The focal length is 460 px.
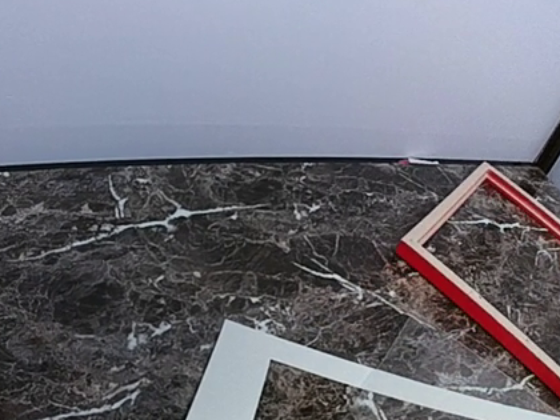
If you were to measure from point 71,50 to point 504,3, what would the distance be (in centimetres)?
59.6

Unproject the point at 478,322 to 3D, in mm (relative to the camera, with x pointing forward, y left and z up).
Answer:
(487, -231, -126)

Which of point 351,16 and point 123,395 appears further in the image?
point 351,16

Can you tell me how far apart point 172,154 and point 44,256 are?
22.8cm

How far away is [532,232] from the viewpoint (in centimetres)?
66.3

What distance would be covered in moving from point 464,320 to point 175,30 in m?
0.45

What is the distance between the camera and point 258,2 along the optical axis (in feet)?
1.54

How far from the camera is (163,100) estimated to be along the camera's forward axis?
51.5 centimetres

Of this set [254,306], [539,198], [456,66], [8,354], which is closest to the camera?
[8,354]

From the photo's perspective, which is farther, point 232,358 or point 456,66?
point 456,66

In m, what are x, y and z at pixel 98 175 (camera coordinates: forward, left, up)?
(0.500, 0.210, 0.041)

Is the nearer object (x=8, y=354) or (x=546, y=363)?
(x=8, y=354)

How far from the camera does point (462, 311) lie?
0.49 meters

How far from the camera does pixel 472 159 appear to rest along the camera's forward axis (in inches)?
31.85

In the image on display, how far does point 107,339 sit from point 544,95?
2.762ft

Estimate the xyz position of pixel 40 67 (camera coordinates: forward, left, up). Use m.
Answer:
(0.427, 0.253, 0.156)

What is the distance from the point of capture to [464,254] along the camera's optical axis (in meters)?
0.57

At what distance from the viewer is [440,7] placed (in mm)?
555

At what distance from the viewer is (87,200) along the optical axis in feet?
1.53

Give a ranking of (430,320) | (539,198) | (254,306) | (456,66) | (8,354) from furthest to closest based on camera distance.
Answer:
(539,198)
(456,66)
(430,320)
(254,306)
(8,354)

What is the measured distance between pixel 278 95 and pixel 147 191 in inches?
8.03

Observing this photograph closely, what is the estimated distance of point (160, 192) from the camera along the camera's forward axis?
1.663 ft

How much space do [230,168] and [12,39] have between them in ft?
0.99
